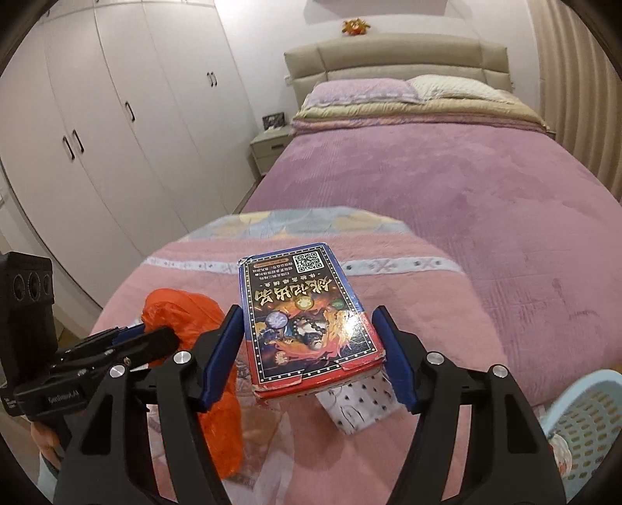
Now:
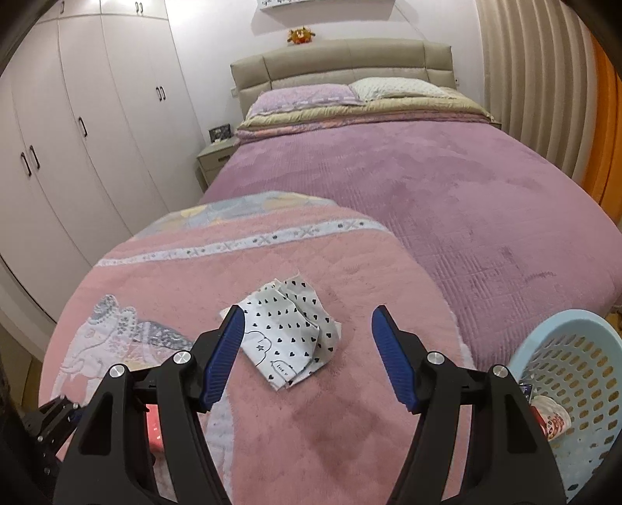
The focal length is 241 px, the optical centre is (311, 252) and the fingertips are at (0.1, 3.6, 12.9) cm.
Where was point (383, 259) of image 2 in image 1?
[458, 308]
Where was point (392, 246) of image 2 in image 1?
[467, 293]
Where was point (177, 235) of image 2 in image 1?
[236, 244]
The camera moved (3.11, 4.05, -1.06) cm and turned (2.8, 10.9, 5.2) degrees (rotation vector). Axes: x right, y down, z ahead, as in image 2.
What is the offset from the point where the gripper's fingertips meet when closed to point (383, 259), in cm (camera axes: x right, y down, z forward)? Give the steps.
Match in image 1: (458, 308)
Lens distortion: too large to triangulate
Depth by eye ≈ 20.5 cm
Right of the camera ≈ 6.4 cm
Down from the camera ≈ 0.6 cm
From the fingertips = (right, down, depth) − fingertips = (6.4, 0.6, 20.5) − (0.1, 3.6, 12.9) = (6.3, -3.0, 7.6) cm
Would closing now pinch that exact spot? no
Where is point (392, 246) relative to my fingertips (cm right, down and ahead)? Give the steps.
Match in image 1: (467, 293)
Lens distortion: too large to triangulate
Depth by eye ≈ 21.7 cm
Right of the camera ≈ 7.6 cm
Down from the camera ≈ -0.6 cm
From the fingertips = (right, down, depth) − fingertips = (7.6, -0.6, 21.7) − (0.1, 3.6, 12.9) = (7.5, -4.2, 8.8) cm
Would closing now pinch that exact spot? no
